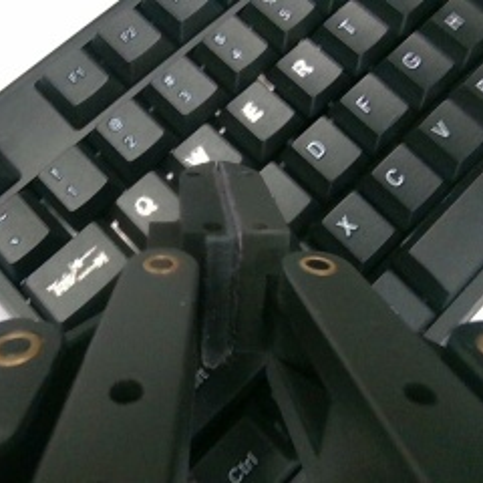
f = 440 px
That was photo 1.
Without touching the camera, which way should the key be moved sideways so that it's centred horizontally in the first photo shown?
right
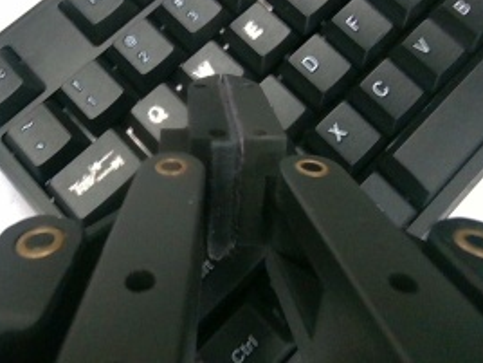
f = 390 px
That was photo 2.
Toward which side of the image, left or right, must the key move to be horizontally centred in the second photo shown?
right
